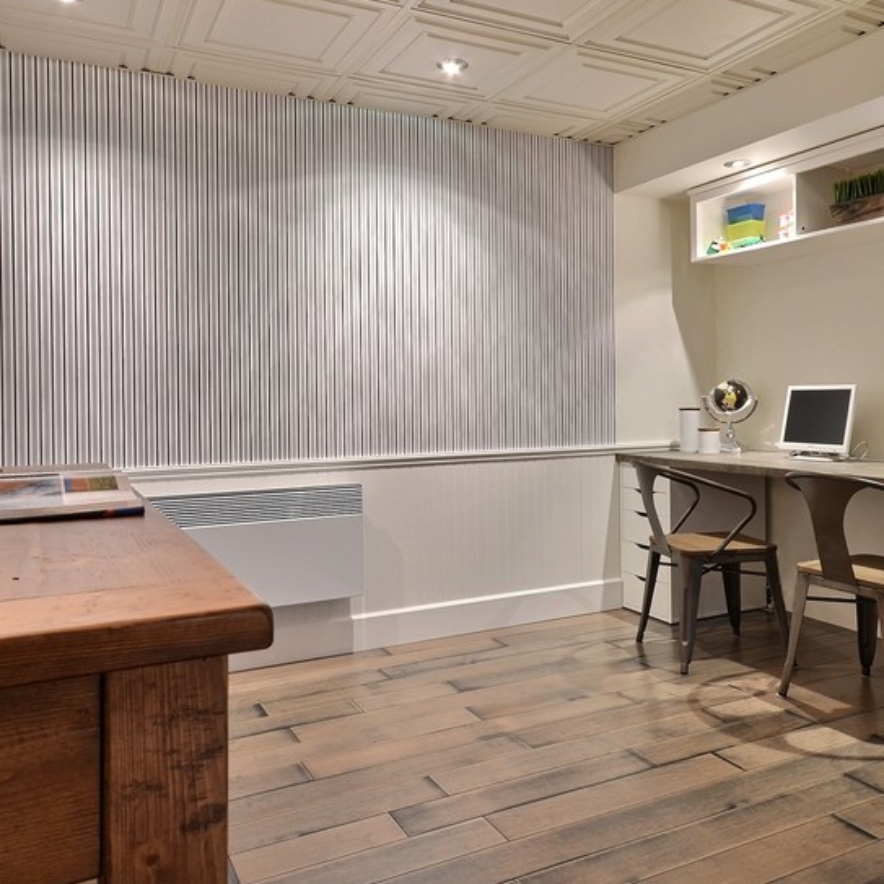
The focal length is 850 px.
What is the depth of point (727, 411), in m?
4.523
